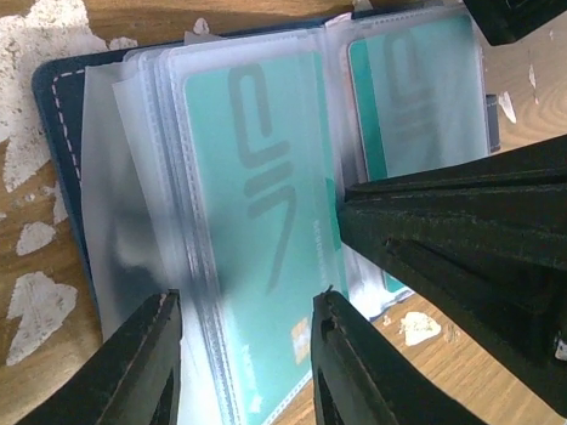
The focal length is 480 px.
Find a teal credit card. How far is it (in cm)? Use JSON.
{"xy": [259, 117], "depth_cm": 11.4}
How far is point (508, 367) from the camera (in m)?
0.127
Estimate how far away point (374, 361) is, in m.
0.064
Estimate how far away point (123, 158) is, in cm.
9.7
